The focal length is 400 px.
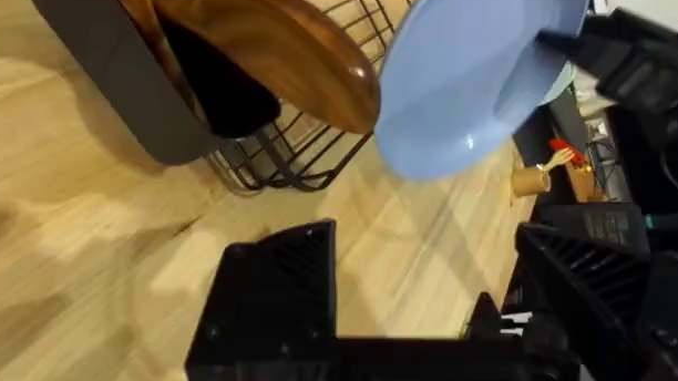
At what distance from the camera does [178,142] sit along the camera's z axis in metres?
0.250

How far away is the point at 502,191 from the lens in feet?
2.664

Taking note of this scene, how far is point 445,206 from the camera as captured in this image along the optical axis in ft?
2.083

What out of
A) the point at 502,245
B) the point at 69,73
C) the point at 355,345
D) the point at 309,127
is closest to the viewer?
the point at 355,345

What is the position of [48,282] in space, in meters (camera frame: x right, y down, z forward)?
(-0.184, 0.059, 0.254)

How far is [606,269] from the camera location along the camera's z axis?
146 millimetres

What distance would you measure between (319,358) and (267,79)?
0.444ft

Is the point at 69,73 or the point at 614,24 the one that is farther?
the point at 614,24

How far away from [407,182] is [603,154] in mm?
1888

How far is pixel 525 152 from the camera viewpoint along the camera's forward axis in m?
0.962

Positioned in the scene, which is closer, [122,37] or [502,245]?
[122,37]

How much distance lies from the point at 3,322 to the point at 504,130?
0.425m

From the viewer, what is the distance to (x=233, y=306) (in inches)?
4.63

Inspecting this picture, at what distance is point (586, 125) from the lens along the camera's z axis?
6.435 feet

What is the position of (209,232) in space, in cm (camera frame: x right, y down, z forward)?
(-10.9, 3.5, 33.9)

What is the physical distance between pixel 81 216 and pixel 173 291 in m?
0.084

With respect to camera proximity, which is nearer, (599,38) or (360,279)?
(599,38)

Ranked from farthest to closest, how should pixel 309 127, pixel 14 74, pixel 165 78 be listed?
pixel 309 127, pixel 14 74, pixel 165 78

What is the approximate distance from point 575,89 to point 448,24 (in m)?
2.014

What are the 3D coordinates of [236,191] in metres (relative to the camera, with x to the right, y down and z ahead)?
(-0.093, 0.001, 0.366)

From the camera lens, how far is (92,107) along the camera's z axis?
29.4cm

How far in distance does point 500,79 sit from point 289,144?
0.210 meters

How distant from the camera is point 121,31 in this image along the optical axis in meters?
0.207
